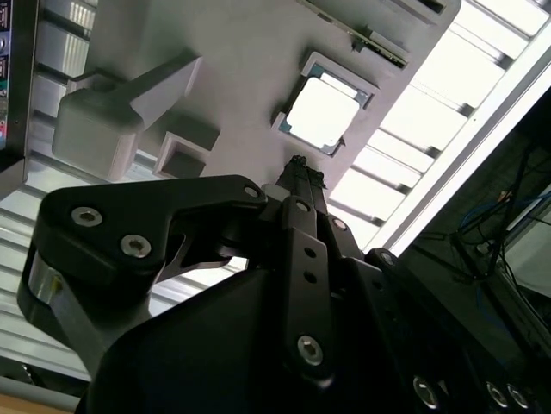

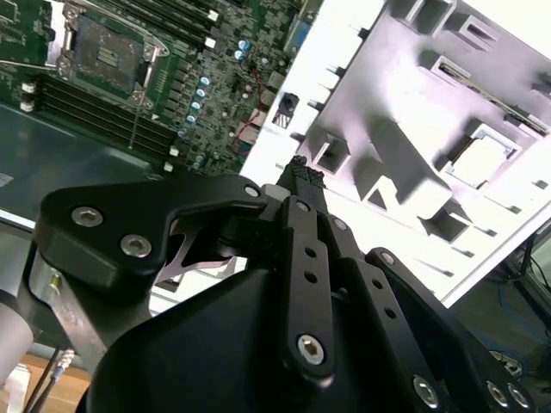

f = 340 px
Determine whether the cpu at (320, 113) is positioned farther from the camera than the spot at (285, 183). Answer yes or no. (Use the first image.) yes
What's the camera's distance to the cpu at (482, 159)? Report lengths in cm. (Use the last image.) The cpu at (482, 159) sits about 35.9 cm away.
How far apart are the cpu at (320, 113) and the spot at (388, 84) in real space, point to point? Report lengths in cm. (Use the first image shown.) Roughly 5.5 cm.
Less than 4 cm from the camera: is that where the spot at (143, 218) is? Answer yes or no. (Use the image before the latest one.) no
